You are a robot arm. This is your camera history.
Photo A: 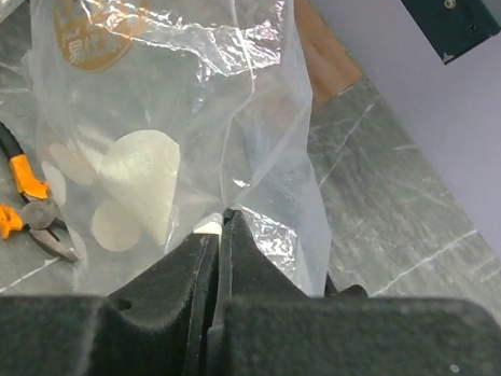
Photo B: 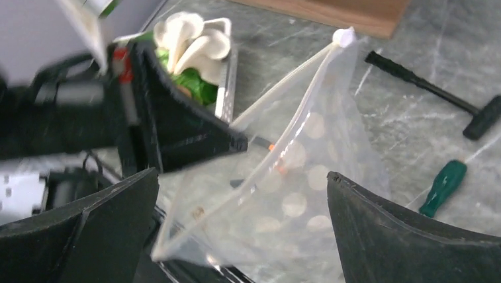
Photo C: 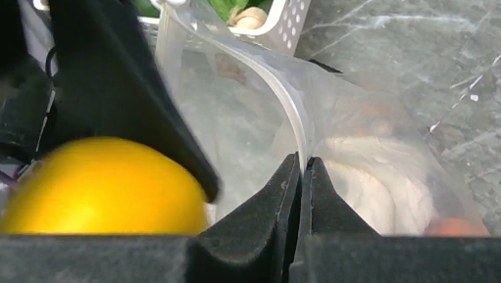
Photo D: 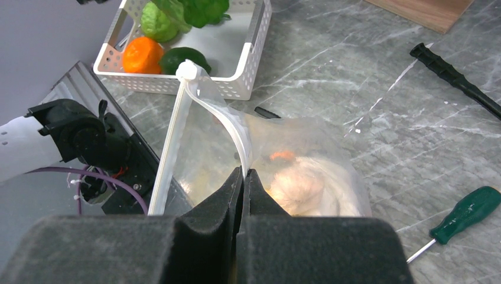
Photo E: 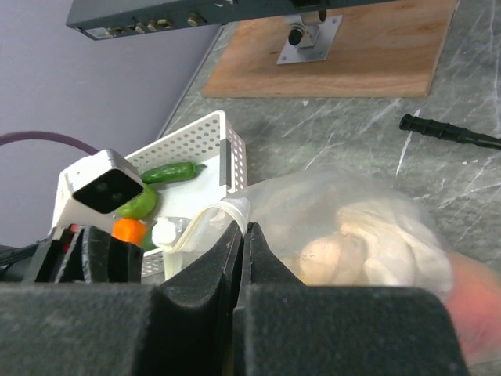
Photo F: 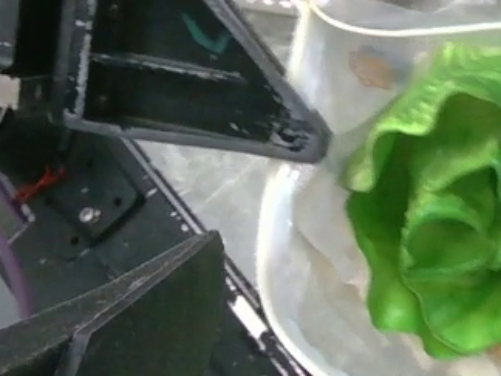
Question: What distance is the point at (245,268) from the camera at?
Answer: 0.472 meters

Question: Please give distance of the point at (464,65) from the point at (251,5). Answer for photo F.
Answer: 0.269 meters

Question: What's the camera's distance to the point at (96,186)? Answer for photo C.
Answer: 0.132 meters

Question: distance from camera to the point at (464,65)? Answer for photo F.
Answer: 0.231 meters

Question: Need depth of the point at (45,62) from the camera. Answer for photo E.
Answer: 0.611 meters

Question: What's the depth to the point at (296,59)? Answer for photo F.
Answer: 0.239 meters

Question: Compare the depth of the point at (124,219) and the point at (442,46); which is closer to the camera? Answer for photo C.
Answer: The point at (124,219)

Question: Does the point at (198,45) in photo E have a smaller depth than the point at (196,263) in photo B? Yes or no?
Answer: No

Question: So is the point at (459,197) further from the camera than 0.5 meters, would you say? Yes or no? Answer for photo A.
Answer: Yes

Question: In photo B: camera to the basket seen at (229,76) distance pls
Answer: 0.491 meters

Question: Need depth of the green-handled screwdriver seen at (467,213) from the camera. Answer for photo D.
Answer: 0.289 meters

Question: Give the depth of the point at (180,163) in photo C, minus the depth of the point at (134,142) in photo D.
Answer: -0.320 meters

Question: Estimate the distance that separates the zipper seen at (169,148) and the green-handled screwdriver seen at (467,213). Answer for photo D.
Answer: 0.330 meters

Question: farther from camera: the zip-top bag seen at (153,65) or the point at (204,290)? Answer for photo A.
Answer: The zip-top bag seen at (153,65)

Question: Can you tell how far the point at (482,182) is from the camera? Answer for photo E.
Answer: 0.358 meters

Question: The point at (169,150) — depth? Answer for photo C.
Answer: 0.155 meters

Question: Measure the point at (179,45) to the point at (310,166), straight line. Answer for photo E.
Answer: 0.510 meters

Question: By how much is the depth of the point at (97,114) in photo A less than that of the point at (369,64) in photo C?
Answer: 0.242 meters

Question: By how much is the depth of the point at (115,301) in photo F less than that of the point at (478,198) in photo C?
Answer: 0.219 meters

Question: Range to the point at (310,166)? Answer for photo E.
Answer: 0.491 meters

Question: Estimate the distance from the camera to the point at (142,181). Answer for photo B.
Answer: 0.131 meters

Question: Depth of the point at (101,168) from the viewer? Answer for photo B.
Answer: 0.555 meters

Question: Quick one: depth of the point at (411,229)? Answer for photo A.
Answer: 0.592 meters

